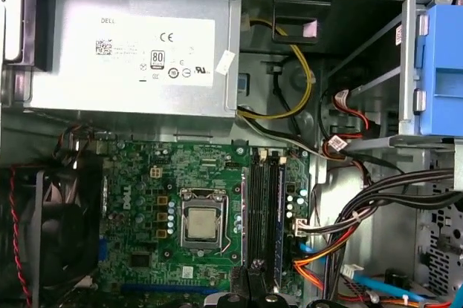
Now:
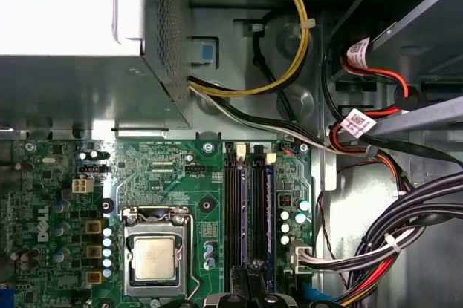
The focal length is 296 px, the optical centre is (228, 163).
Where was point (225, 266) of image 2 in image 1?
[248, 231]
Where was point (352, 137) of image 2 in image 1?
[335, 150]
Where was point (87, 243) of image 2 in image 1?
[156, 211]
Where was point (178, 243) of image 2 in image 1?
[218, 213]
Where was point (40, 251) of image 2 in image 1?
[125, 215]
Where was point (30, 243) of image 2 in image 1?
[118, 210]
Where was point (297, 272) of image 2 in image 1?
[296, 235]
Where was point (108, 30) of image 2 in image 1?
[222, 105]
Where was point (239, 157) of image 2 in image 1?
[262, 158]
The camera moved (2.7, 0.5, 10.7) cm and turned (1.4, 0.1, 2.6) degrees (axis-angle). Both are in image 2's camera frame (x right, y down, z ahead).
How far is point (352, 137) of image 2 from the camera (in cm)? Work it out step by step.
In image 1: (335, 150)
Lens distortion: small
Without the rotation = (335, 150) rotated by (-1.4, -0.1, -2.6) degrees = (334, 152)
Parallax in x = 334 - 352 = -18 px
Pixels from centre = 334 - 228 = 106 px
Depth = (focal length · move right - pixels from centre · move ahead) / parallax = (296 · 2.7 - 106 · 10.7) / (-18) = (799.2 - 1134.2) / (-18) = -335 / (-18) = 18.6 cm
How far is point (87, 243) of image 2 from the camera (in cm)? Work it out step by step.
In image 1: (156, 211)
Lens distortion: small
Without the rotation = (156, 211) rotated by (-1.4, -0.1, -2.6) degrees = (158, 222)
Parallax in x = 158 - 87 = 71 px
Pixels from centre = 158 - 228 = -70 px
Depth = (focal length · move right - pixels from centre · move ahead) / parallax = (296 · 2.7 - (-70) · 10.7) / 71 = (799.2 - (-749)) / 71 = 1548.2 / 71 = 21.8 cm
